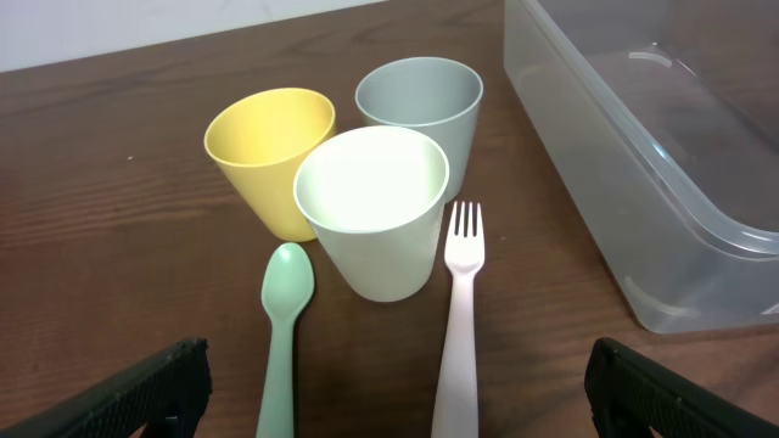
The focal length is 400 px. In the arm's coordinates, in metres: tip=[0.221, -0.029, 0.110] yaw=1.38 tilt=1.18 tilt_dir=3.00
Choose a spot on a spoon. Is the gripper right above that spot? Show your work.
Spoon: at (287, 284)
Spot straight below the gripper: below the image
Offset right in the image ≈ -0.077 m
Offset up in the image ≈ 0.096 m
Image right, in the arm's axes = (cos(yaw), sin(yaw)) = (cos(1.38), sin(1.38)) = (0.190, 0.982)
Image up, in the arm's axes = (-sin(yaw), cos(yaw)) = (-0.982, 0.190)
Move = offset right × image right + offset up × image up = -0.077 × (0.190, 0.982) + 0.096 × (-0.982, 0.190) = (-0.109, -0.057) m
Target = tip + move = (0.221, -0.029) + (-0.109, -0.057) = (0.112, -0.086) m
Distance to move = √((-0.109)² + (-0.057)²) = 0.123 m
Lined up (within 0.02 m)? 0.123 ≥ 0.02, so no
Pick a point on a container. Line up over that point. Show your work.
Container: at (645, 77)
Spot straight below the gripper: below the image
Offset right in the image ≈ 0.226 m
Offset up in the image ≈ 0.307 m
Image right, in the arm's axes = (cos(yaw), sin(yaw)) = (cos(1.38), sin(1.38)) = (0.190, 0.982)
Image up, in the arm's axes = (-sin(yaw), cos(yaw)) = (-0.982, 0.190)
Move = offset right × image right + offset up × image up = 0.226 × (0.190, 0.982) + 0.307 × (-0.982, 0.190) = (-0.259, 0.280) m
Target = tip + move = (0.221, -0.029) + (-0.259, 0.280) = (-0.038, 0.251) m
Distance to move = √((-0.259)² + 0.280²) = 0.381 m
Lined up before the move (within 0.02 m)? 0.381 ≥ 0.02, so no
